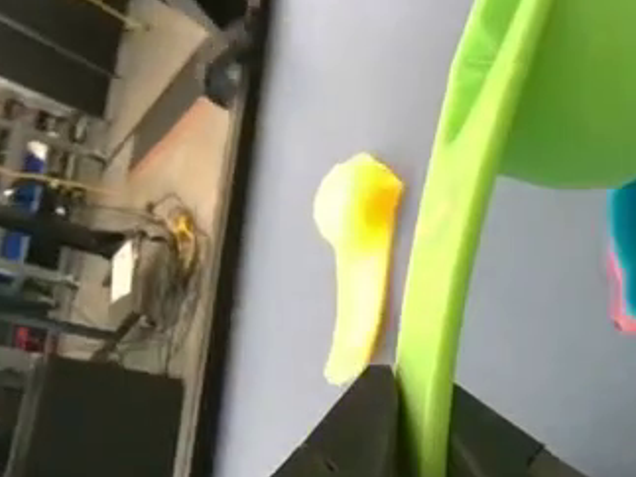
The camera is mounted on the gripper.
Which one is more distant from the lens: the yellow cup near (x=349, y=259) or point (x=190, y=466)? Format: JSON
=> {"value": "point (x=190, y=466)"}
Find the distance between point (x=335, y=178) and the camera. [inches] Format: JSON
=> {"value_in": 14.0}
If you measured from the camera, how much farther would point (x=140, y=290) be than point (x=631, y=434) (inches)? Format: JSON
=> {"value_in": 128.0}
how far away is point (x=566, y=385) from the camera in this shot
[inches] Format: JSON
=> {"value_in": 8.5}
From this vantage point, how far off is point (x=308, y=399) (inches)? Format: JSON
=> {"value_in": 13.8}
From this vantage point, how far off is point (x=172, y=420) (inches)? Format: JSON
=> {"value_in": 104.5}
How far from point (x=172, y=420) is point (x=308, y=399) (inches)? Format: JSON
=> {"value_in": 97.4}
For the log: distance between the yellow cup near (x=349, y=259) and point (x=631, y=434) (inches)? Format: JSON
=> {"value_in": 7.3}
